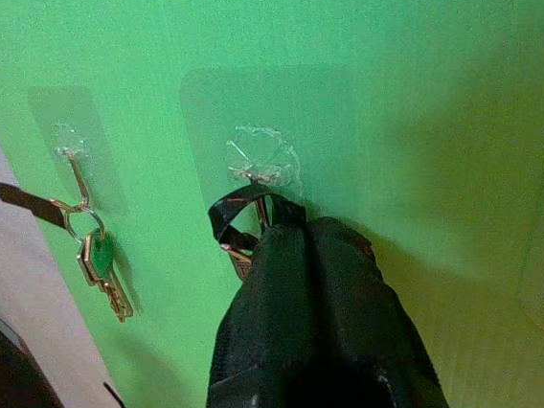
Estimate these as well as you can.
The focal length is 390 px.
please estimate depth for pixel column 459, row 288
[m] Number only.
0.092
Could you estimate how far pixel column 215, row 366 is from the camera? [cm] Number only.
6.3
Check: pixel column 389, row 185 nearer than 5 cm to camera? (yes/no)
no
